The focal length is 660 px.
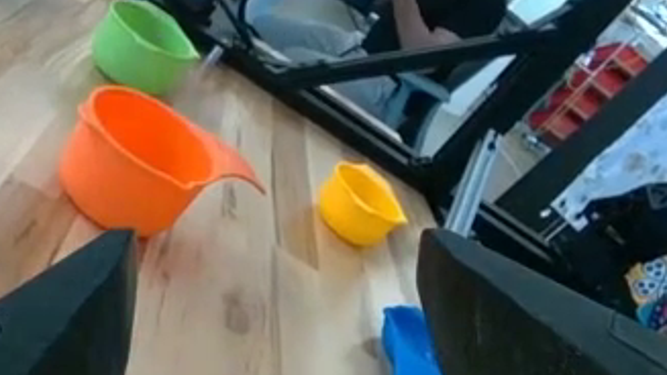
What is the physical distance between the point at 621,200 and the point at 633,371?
0.920 metres

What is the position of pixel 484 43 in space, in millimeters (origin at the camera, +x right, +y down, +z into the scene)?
(165, -162, 768)

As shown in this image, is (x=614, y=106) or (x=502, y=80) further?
(x=614, y=106)

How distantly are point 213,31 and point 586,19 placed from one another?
409 mm

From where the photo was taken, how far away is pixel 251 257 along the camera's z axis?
45.1 cm

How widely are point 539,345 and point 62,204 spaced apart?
1.077ft

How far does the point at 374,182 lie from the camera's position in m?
0.612

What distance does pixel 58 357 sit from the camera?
67 millimetres

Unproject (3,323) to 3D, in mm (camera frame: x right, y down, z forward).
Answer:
(-36, 15, 68)

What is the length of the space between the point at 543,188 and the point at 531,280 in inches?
152.32

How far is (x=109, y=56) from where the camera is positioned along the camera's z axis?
1.663 ft

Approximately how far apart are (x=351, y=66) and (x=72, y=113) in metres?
0.389

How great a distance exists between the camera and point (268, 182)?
564 mm

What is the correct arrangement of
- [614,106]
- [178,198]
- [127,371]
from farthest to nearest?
1. [614,106]
2. [178,198]
3. [127,371]

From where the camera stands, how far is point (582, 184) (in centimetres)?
358.5

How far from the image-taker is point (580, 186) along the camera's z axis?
11.743 feet

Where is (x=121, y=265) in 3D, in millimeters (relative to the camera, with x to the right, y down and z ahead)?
(-29, 11, 89)

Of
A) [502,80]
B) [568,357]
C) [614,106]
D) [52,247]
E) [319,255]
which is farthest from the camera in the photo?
[614,106]

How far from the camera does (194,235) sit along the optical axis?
42.6 centimetres

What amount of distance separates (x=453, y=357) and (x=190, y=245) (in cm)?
33.4

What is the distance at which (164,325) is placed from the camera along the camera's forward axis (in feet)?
1.120

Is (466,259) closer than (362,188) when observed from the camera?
Yes

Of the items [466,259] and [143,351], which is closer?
[466,259]
